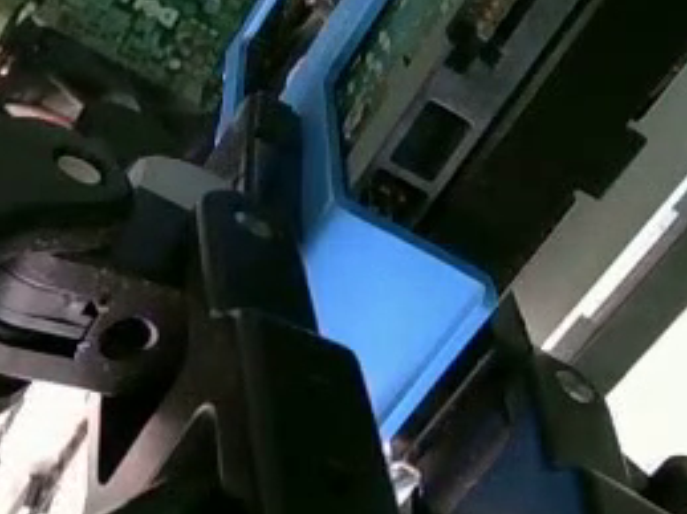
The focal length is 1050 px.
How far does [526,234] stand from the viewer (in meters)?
0.143

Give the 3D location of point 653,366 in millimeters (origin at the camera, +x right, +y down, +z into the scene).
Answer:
(163, 58, 563)

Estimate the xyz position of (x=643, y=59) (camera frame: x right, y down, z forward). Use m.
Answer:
(0.036, -0.024, 0.130)

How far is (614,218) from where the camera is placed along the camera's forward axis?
0.361 m

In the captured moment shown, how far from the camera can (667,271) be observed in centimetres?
33.0

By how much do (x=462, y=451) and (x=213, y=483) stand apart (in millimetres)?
52

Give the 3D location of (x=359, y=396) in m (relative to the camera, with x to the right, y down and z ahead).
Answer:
(0.001, 0.013, 0.095)

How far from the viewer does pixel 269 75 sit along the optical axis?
0.703 feet

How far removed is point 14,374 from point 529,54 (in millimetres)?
72

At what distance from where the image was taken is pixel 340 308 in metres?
0.131

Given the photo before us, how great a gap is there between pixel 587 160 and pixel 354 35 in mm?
45

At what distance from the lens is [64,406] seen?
0.551 m

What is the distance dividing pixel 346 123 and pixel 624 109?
40mm

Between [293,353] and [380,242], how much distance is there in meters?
0.035

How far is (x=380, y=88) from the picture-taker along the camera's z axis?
0.484 ft

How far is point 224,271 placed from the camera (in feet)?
0.360

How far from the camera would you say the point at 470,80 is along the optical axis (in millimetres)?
133
